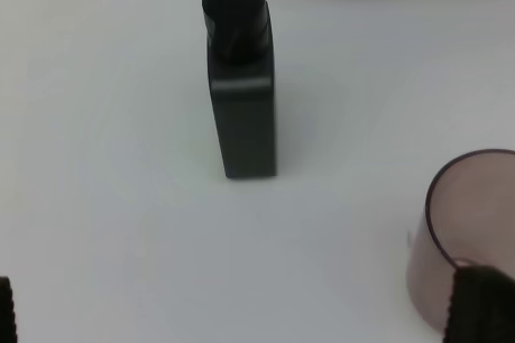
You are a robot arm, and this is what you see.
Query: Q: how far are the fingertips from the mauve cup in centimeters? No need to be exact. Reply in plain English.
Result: Distance from the claw tips to the mauve cup is estimated at 25 cm.
